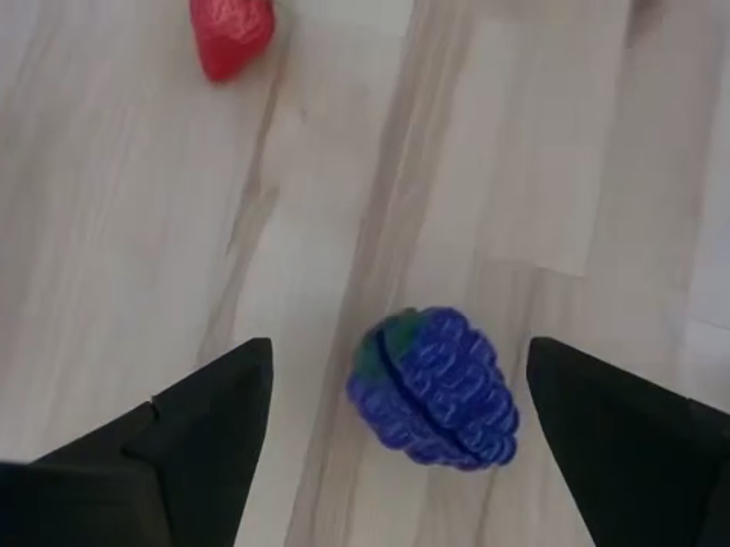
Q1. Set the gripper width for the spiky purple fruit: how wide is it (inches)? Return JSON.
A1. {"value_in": 1.8}

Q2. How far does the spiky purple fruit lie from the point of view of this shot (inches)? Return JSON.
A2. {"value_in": 5.8}

